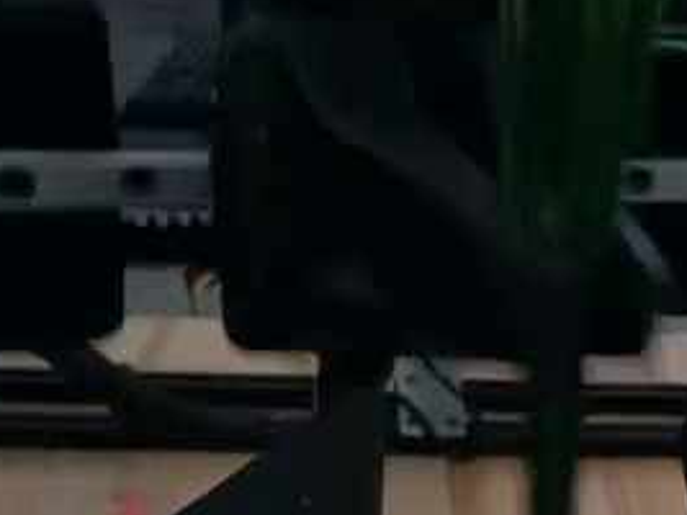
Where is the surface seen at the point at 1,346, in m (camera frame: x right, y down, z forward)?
(-0.059, 0.016, 0.157)

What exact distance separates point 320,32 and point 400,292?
4.9 cm

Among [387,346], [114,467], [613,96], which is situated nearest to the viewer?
[613,96]

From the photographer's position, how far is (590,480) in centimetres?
58.8

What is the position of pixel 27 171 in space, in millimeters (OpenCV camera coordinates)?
(-53, -14, 150)

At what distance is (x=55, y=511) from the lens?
56.9 cm

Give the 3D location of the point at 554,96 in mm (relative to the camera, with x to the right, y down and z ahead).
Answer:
(24, -18, 92)

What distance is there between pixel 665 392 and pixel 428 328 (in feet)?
2.010

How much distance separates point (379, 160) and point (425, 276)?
1.9 cm

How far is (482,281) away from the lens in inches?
3.75

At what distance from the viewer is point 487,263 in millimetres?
94

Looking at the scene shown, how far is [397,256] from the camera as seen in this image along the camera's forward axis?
11.2cm

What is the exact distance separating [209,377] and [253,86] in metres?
0.555

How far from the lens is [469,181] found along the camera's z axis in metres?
0.105

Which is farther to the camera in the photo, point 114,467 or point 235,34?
point 114,467

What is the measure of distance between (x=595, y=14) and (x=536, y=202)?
0.071 feet

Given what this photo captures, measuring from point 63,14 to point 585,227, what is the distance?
0.098 metres

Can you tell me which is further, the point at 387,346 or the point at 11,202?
the point at 11,202

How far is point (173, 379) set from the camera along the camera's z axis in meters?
0.664

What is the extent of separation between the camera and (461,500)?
0.572 m

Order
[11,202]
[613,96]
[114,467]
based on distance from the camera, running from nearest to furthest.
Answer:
[613,96], [11,202], [114,467]

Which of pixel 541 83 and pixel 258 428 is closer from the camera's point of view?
pixel 541 83

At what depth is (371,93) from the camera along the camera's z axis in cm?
13.2
